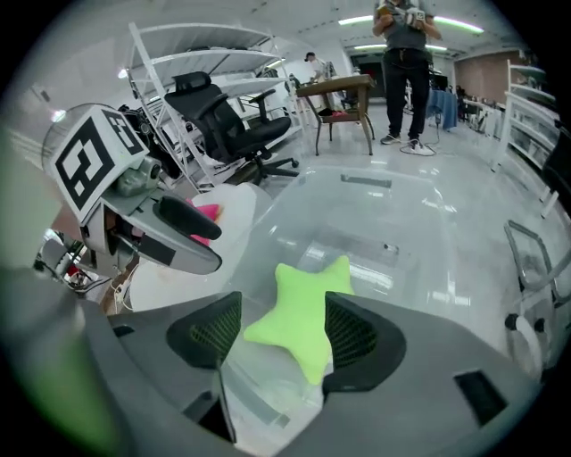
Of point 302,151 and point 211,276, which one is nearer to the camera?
point 211,276

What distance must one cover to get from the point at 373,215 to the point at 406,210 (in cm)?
12.5

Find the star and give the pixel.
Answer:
(302,317)

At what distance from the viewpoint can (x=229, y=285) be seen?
0.35 m

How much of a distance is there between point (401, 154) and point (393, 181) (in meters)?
1.06

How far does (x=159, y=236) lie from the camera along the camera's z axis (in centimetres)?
8.6

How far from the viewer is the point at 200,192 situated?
5.075 ft

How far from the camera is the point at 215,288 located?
34.0cm

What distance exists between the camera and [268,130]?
0.67 metres

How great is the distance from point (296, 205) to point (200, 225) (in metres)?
0.36

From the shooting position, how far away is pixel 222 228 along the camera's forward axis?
1.658 feet

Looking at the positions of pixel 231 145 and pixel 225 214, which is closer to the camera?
pixel 225 214

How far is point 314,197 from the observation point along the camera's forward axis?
1.826 feet

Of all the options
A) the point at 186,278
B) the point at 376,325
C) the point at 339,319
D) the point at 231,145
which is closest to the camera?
the point at 376,325

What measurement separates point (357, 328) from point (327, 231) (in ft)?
1.91

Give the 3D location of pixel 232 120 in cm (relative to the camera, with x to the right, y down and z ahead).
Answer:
(-41.5, -85.4, 91.5)

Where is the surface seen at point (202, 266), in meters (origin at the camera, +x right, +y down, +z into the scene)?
(-0.074, 0.039, 0.110)

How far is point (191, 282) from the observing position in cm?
39.7
